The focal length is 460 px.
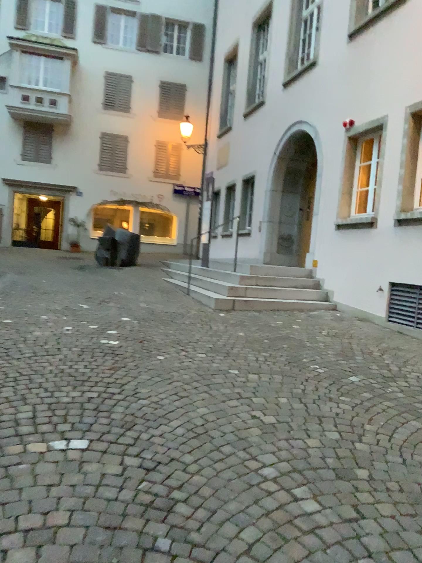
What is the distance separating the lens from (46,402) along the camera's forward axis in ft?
10.2

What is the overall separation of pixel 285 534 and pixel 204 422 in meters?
1.09

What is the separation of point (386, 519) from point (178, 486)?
994 mm

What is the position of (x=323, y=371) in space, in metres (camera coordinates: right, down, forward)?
(1.02, 0.87, 4.21)

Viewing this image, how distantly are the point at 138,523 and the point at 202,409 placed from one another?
1286mm

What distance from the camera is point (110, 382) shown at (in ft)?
11.7

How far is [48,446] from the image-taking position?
2529mm

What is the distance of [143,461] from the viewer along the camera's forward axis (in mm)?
2480

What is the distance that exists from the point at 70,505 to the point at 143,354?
2.32 metres

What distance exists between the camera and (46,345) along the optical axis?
4332 mm

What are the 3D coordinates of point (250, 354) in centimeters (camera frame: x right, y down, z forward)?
(40, 78, 461)

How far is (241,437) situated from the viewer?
112 inches

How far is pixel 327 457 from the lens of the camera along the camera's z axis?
268cm

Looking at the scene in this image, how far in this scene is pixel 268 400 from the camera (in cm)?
346

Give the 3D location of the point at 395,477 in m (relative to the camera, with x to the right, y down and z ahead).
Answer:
(1.00, 1.09, 2.51)

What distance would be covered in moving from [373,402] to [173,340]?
2.11 metres

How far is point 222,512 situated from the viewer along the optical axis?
2113 millimetres
